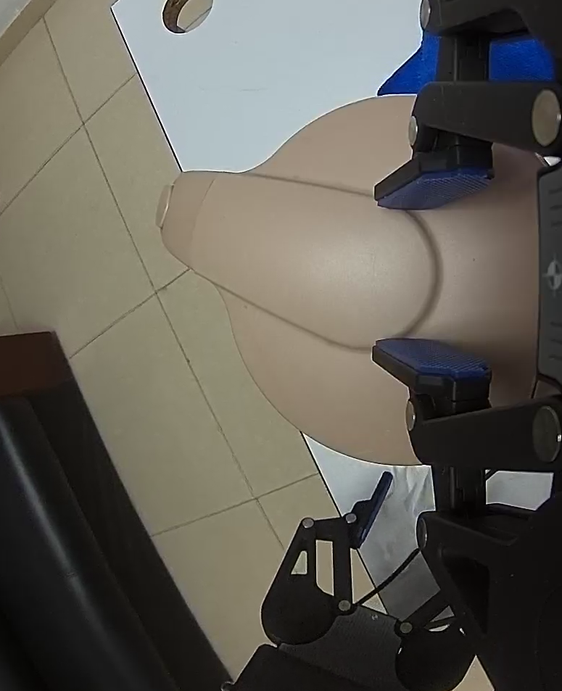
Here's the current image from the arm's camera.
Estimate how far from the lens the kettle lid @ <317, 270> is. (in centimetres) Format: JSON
{"estimate_cm": 18.0}

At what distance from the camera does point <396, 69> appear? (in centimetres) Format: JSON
{"estimate_cm": 39.7}

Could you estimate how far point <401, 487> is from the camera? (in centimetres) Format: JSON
{"estimate_cm": 42.8}

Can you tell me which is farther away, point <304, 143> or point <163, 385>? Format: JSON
{"estimate": "point <163, 385>"}

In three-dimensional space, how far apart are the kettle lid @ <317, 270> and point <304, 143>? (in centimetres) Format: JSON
{"estimate_cm": 5.0}

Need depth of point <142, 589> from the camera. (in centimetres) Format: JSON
{"estimate_cm": 143.9}

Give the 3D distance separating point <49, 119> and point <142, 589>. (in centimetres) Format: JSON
{"estimate_cm": 154.0}

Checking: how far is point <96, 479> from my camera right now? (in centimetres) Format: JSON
{"estimate_cm": 151.4}

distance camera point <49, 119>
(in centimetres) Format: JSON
{"estimate_cm": 160.9}

